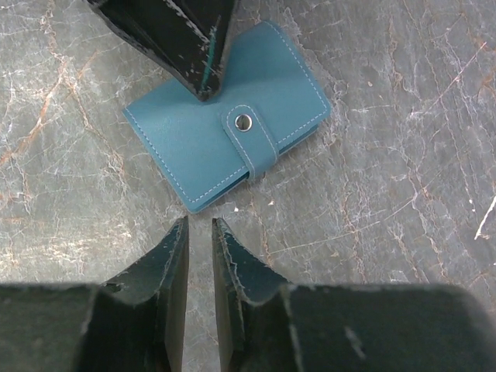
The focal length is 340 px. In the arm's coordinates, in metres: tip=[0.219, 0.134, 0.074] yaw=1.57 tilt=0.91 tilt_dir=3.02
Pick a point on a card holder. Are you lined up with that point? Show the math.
Card holder: at (215, 141)
Where the gripper would land if lowered vertically: (185, 214)
Offset right in the image ~ 0.014 m
Offset up in the image ~ 0.043 m
Image right, in the arm's axes = (cos(yaw), sin(yaw)) = (cos(1.57), sin(1.57)) = (0.001, 1.000)
Image up, in the arm's axes = (-sin(yaw), cos(yaw)) = (-1.000, 0.001)
Move = offset right * image right + offset up * image up = 0.014 * (0.001, 1.000) + 0.043 * (-1.000, 0.001) = (-0.043, 0.014) m
New position = tip + move = (0.219, 0.134) + (-0.043, 0.014) = (0.176, 0.148) m
Distance to move = sqrt((-0.043)**2 + 0.014**2) = 0.045 m
Lined up (within 0.02 m)? 0.045 >= 0.02, so no
